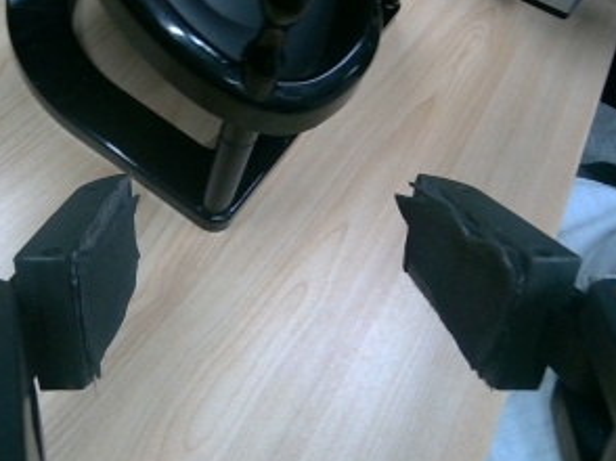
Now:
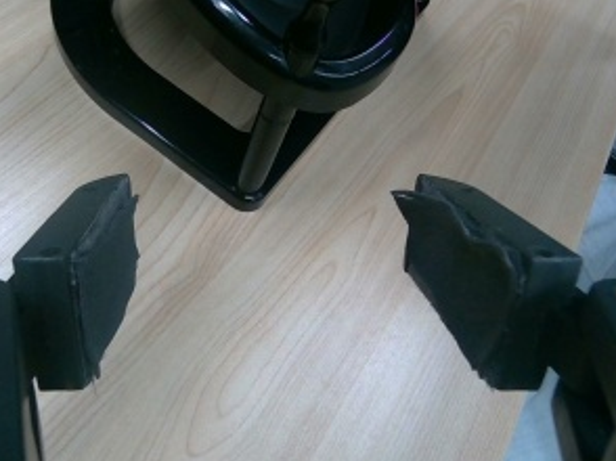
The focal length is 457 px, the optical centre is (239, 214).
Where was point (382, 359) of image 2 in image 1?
[355, 381]
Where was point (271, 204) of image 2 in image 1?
[240, 223]
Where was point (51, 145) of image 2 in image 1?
[8, 167]
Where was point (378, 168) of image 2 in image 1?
[350, 181]
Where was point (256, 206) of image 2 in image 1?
[224, 226]
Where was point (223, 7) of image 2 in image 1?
[174, 31]
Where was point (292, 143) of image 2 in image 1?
[261, 158]
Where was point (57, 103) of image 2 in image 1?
[14, 122]
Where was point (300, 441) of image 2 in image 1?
out of view
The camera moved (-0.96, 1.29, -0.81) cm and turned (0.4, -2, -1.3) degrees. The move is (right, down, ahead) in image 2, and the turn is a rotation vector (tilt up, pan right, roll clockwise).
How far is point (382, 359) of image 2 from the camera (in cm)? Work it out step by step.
Same point in image 1: (355, 381)
Lens distortion: small
With the camera's turn undone = (355, 381) rotated by (-0.4, 2, 1.3) degrees = (369, 389)
Disparity in y = 389 - 359 = 30 px
Pixels from centre = 389 - 214 = 175 px
Depth = (focal length × move down - pixels from centre × move ahead) / disparity = (457 × 1.29 - 175 × (-0.81)) / 30 = (589.53 - (-141.75)) / 30 = 731.28 / 30 = 24.4 cm
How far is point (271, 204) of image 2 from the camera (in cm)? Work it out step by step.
Same point in image 1: (240, 223)
Lens distortion: small
With the camera's turn undone = (240, 223) rotated by (-0.4, 2, 1.3) degrees = (256, 226)
Disparity in y = 226 - 204 = 22 px
Pixels from centre = 226 - 214 = 12 px
Depth = (focal length × move down - pixels from centre × move ahead) / disparity = (457 × 1.29 - 12 × (-0.81)) / 22 = (589.53 - (-9.72)) / 22 = 599.25 / 22 = 27.2 cm
